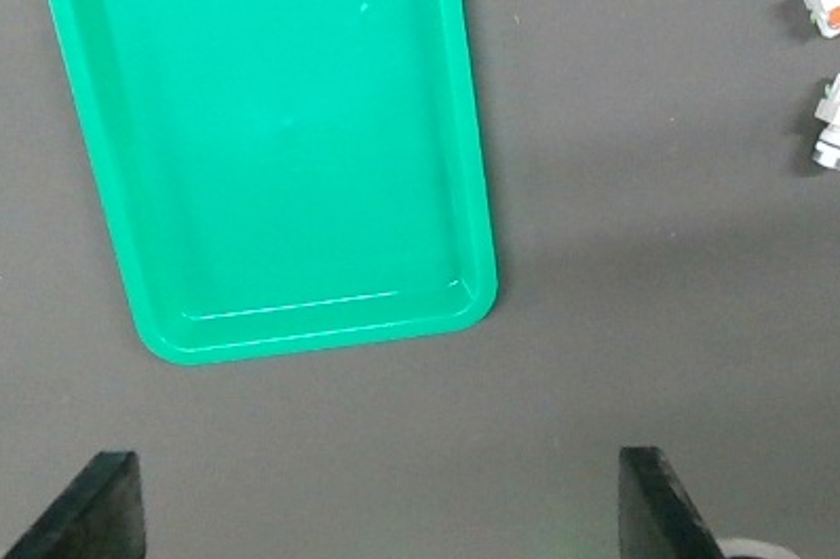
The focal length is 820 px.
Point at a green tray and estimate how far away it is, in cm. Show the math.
Pixel: (262, 26)
Edges: (85, 138), (469, 80)
Size in pixels = √((469 − 85)² + (138 − 80)²) = 388 px
True size ≈ 26.2 cm
Depth = focal length × true size / size in pixels = 820 × 26.2 / 388 = 55.4 cm
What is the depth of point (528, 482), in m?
0.66
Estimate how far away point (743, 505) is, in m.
0.67
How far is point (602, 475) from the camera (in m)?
0.66
